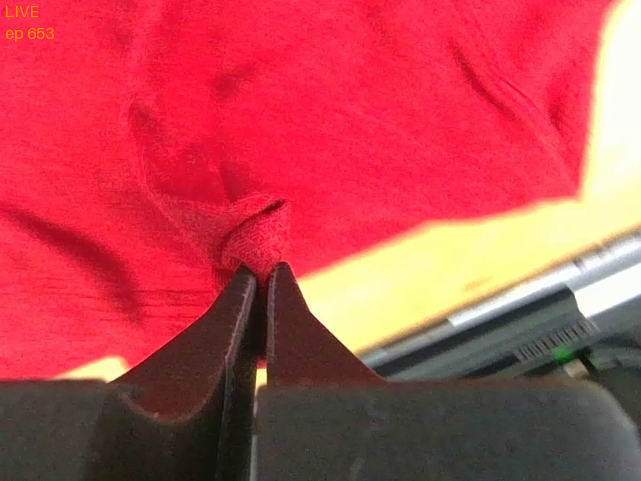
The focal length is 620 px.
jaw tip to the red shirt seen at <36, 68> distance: 3.1 inches
